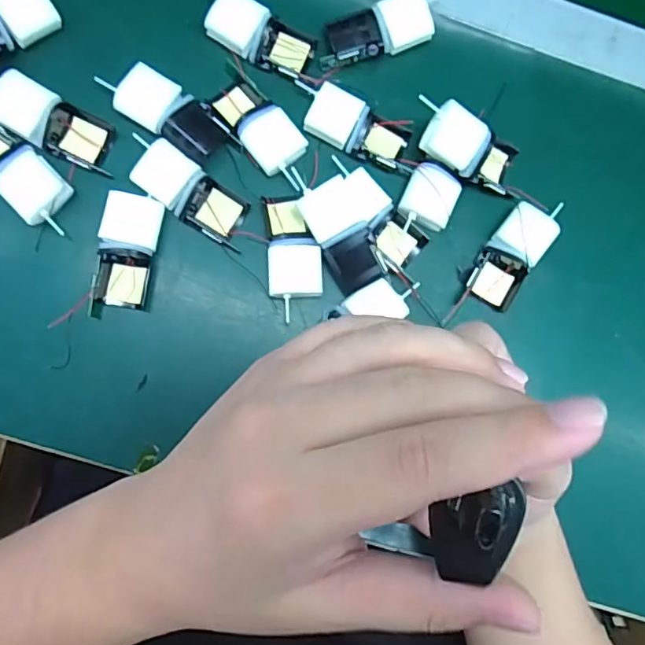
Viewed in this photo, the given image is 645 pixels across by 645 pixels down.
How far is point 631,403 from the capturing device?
15.87 inches

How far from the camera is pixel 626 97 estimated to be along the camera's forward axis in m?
0.421

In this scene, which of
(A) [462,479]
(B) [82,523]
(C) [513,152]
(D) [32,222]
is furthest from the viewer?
(C) [513,152]

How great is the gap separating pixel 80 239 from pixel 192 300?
8.8 cm

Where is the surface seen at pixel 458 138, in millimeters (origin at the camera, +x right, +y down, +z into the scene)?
(95, -129, 379)

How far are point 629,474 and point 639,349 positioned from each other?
9.4cm

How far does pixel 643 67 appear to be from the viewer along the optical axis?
428 mm

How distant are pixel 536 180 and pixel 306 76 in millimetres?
189

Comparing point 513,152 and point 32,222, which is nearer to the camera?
point 32,222

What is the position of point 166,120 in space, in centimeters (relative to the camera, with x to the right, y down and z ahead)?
(-10.8, -14.0, 37.6)

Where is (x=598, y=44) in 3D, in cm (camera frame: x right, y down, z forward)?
(21.8, -22.0, 42.6)

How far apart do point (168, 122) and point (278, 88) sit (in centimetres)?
8.3

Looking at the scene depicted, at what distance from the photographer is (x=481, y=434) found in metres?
0.135

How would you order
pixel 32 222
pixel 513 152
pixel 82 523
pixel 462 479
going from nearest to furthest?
pixel 462 479 < pixel 82 523 < pixel 32 222 < pixel 513 152

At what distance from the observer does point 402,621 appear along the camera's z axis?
0.161m

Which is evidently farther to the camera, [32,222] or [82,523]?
[32,222]

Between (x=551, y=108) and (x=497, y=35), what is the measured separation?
71 mm

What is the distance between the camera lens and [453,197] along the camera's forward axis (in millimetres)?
393

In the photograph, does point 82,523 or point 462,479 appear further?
point 82,523

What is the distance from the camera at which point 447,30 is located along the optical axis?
1.366 ft

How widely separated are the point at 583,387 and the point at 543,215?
13.0cm

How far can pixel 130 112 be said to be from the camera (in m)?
0.378

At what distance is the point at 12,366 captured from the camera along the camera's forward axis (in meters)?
0.368
